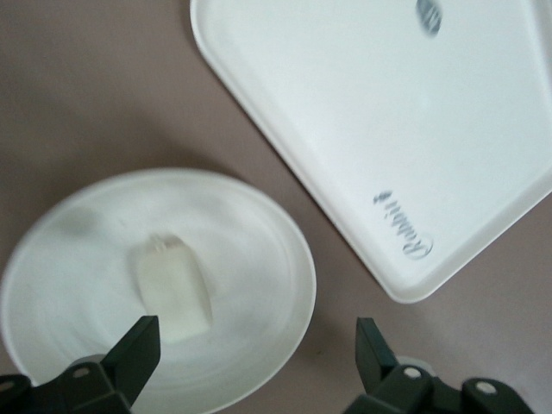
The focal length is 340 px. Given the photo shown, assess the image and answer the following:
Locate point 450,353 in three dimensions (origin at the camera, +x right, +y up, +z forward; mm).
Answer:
(192, -159, 370)

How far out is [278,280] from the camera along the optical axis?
0.849 feet

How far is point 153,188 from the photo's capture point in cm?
20.9

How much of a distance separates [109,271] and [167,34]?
6.08 inches

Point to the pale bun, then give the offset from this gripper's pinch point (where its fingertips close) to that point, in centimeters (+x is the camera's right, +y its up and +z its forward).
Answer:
[175, 290], offset (-6.3, 0.6, 7.2)

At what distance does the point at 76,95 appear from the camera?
0.186m

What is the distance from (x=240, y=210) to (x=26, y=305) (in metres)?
0.143

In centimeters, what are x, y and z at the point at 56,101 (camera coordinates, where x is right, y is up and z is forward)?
(-12.3, 6.1, 18.4)

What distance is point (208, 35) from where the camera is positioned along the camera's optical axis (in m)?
0.191

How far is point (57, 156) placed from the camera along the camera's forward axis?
193 mm

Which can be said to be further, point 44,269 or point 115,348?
point 44,269

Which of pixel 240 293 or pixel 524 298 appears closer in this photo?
pixel 240 293

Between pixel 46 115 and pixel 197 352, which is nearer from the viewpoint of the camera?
pixel 46 115

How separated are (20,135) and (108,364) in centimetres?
14.5

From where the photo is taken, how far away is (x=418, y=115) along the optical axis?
0.251 metres

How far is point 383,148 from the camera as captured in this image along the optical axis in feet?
0.828

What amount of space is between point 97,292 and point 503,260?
374 millimetres

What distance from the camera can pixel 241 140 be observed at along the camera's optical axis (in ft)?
0.728
